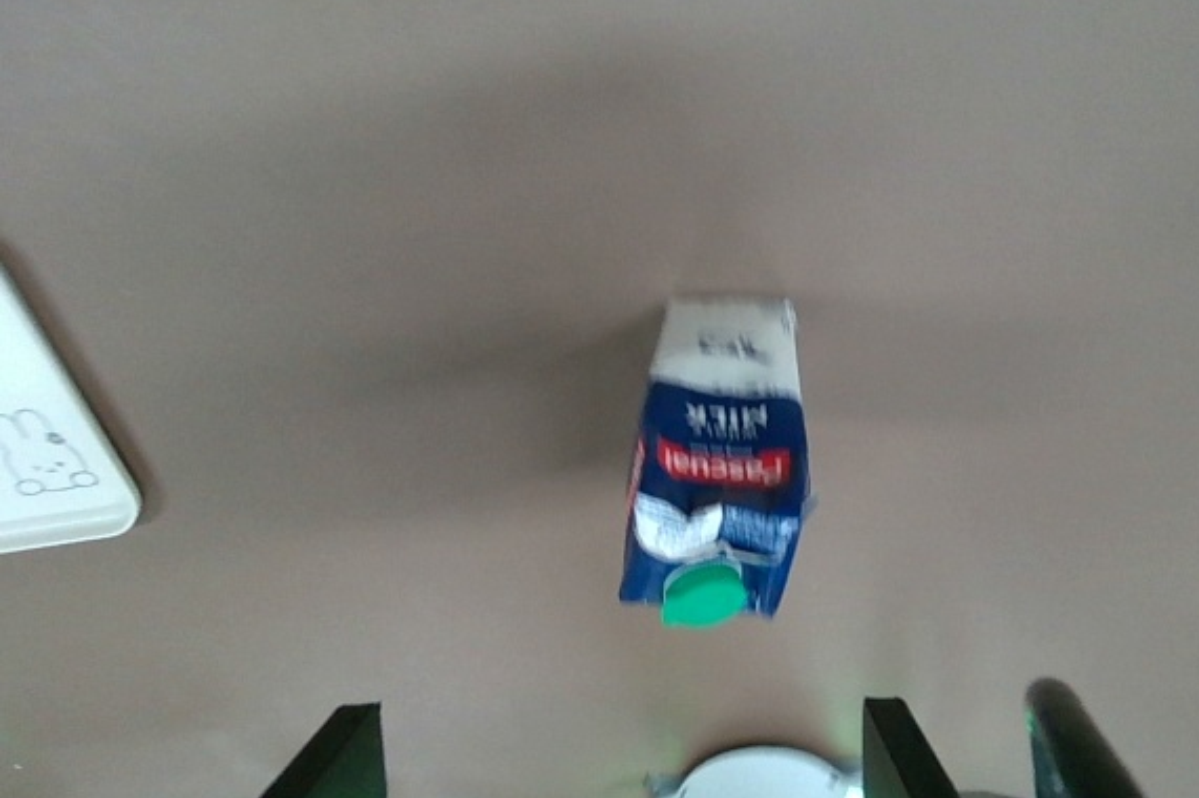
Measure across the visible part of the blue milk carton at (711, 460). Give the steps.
True size: about 7.1 cm
Edges: (635, 453), (807, 470)
Apparent size = sqrt((807 - 635)^2 + (470 - 453)^2) = 173 px
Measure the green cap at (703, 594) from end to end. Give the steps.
True size: about 3.2 cm
Edges: (664, 594), (746, 594)
Apparent size = 746 - 664 = 82 px
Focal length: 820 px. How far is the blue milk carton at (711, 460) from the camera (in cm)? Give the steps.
Distance = focal length * true size / apparent size = 820 * 7.1 / 173 = 33.7 cm
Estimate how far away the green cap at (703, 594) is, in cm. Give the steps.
Distance = focal length * true size / apparent size = 820 * 3.2 / 82 = 32.0 cm
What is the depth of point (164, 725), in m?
0.682
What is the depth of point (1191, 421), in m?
0.499
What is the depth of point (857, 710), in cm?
64.1
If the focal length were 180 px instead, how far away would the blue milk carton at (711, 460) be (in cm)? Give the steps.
Distance = focal length * true size / apparent size = 180 * 7.1 / 173 = 7.4 cm
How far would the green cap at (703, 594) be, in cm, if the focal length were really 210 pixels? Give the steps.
Distance = focal length * true size / apparent size = 210 * 3.2 / 82 = 8.2 cm
